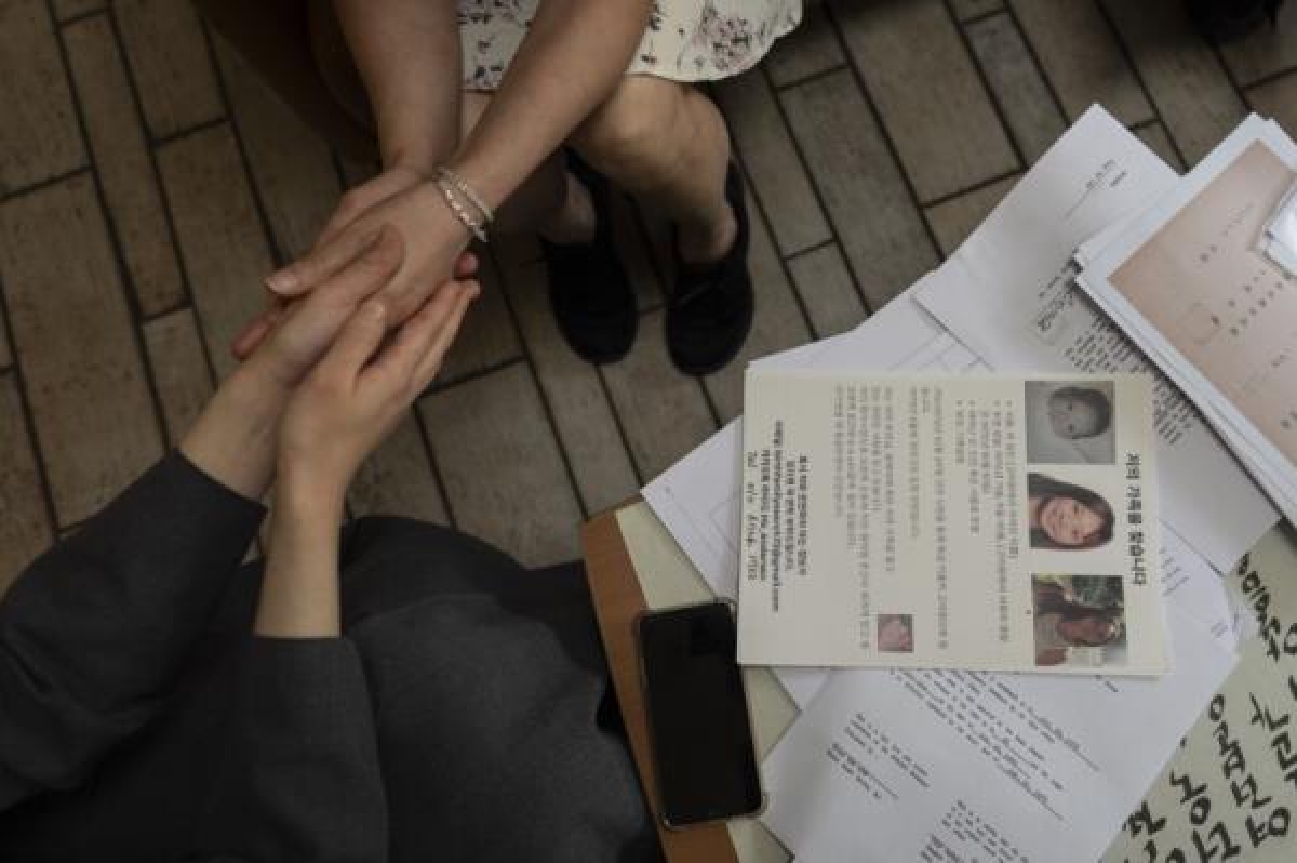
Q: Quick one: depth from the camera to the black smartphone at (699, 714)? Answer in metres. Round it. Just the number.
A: 1.20
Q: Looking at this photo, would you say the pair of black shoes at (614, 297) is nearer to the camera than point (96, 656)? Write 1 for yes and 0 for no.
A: 0
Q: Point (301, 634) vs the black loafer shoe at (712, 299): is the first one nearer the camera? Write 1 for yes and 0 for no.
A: 1
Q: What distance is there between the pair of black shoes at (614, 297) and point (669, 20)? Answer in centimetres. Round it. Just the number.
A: 41
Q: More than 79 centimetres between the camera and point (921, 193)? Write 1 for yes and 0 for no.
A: 1
